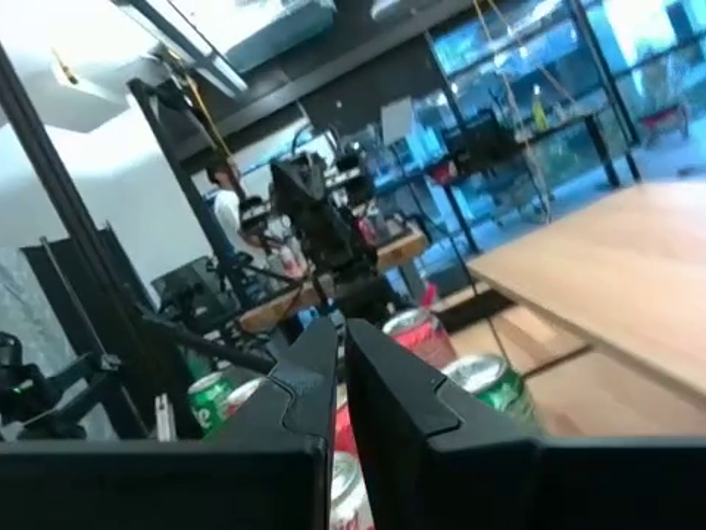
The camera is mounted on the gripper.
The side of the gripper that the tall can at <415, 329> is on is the right.
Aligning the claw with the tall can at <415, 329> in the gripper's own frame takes 103 mm right and 180 mm down.
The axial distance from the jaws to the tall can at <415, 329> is 335 mm.
